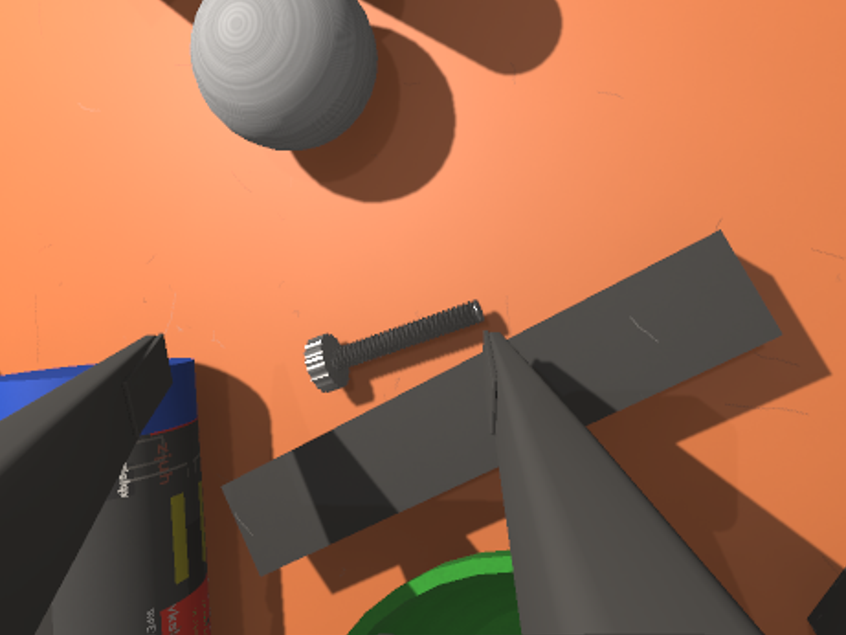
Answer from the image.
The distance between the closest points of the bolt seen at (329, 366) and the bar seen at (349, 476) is 0.6 cm.
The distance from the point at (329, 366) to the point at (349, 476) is 2.7 cm.
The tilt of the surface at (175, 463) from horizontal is 86 deg.
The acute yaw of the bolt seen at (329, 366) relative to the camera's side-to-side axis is 19 deg.
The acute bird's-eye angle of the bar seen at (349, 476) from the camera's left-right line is 28 deg.
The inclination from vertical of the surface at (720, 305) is 90 deg.
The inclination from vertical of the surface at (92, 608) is 54 deg.
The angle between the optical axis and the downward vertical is 17 deg.
